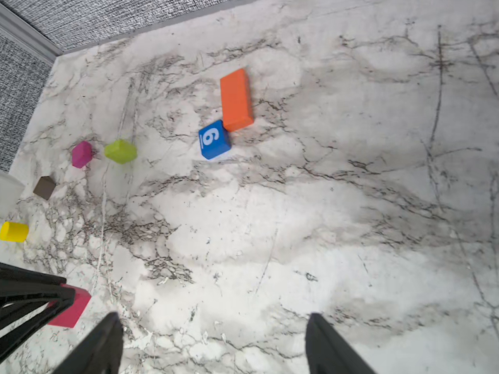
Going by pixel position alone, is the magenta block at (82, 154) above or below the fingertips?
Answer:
Above
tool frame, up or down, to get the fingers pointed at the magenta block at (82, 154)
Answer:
Down
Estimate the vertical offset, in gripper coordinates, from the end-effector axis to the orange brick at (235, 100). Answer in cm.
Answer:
3.5 centimeters up
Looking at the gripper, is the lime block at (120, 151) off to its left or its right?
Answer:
Left
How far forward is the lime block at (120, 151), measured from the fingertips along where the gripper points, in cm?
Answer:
25.8 centimeters
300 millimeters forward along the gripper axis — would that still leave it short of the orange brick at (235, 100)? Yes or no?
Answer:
No
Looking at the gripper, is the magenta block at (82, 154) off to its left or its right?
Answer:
Left
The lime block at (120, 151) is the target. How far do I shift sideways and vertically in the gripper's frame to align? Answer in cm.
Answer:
11.9 centimeters left, 3.3 centimeters down
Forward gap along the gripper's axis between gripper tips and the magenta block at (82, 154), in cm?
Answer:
31.8 centimeters
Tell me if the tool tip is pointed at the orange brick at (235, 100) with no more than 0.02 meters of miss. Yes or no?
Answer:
No
